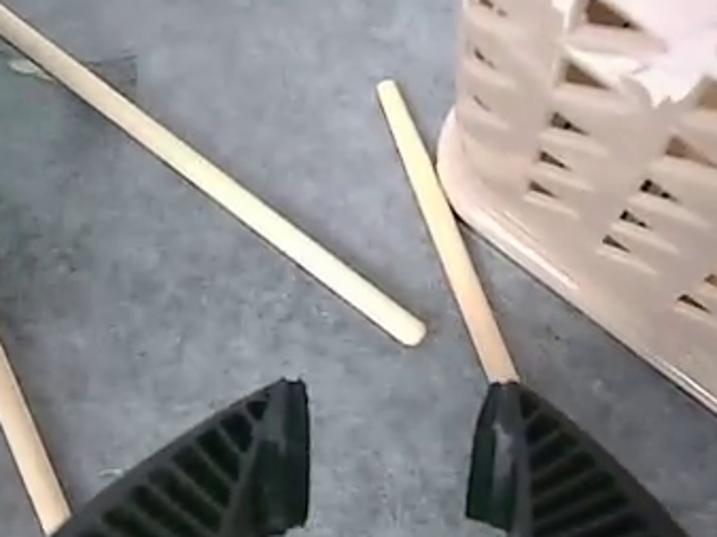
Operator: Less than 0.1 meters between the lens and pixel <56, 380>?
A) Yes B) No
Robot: B
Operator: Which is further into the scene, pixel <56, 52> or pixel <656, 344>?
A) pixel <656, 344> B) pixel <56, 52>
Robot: B
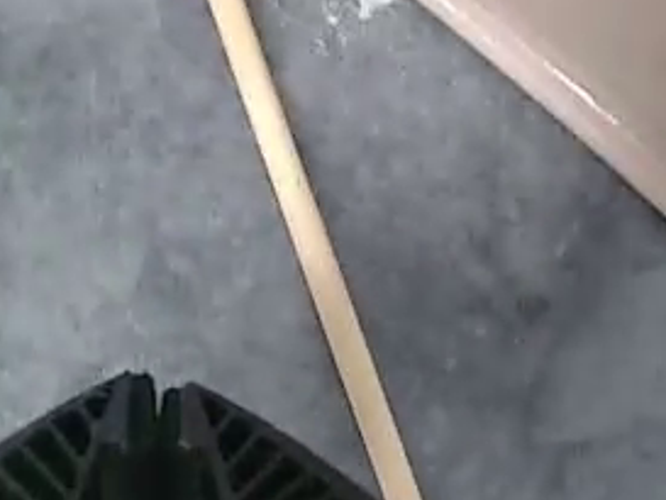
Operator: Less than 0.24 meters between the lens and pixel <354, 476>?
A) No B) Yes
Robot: B
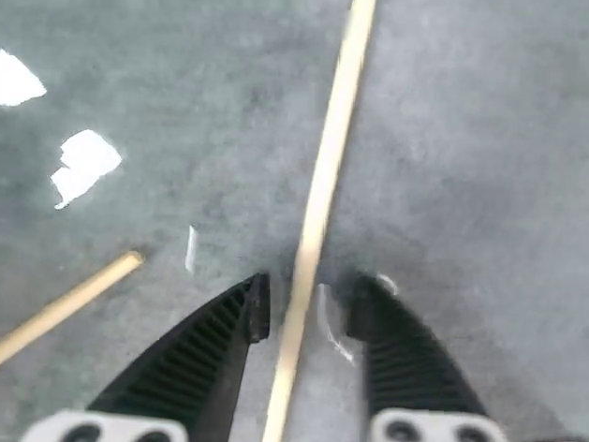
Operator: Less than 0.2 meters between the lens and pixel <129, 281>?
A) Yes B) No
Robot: A
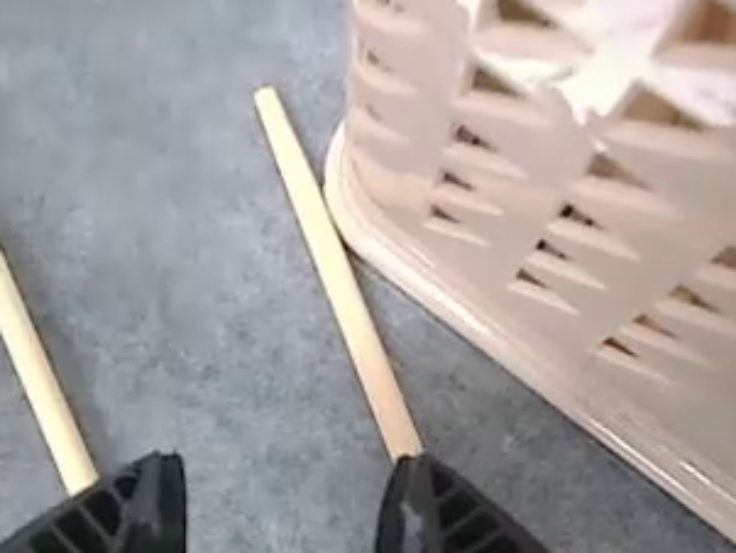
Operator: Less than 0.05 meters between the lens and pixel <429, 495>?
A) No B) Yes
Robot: A
